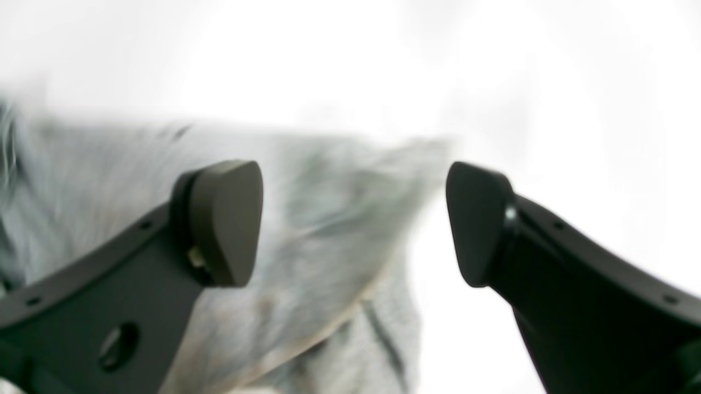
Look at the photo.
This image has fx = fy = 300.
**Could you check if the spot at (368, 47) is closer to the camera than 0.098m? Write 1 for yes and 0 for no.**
0

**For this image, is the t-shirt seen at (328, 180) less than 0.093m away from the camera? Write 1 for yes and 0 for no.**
0

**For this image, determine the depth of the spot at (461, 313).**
0.225m

